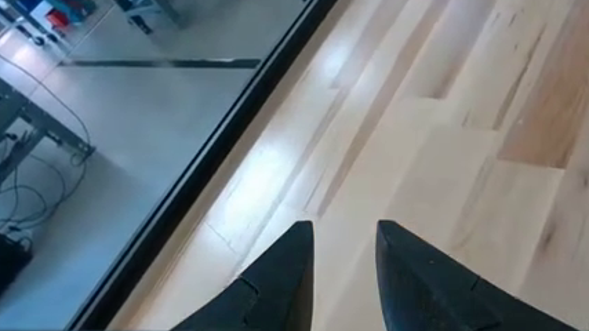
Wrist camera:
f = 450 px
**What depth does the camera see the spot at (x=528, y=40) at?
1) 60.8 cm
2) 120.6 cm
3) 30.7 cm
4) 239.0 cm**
3

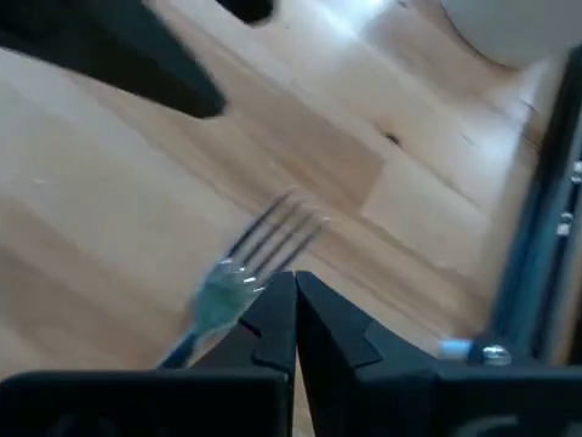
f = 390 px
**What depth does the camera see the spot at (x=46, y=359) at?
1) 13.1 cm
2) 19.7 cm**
1

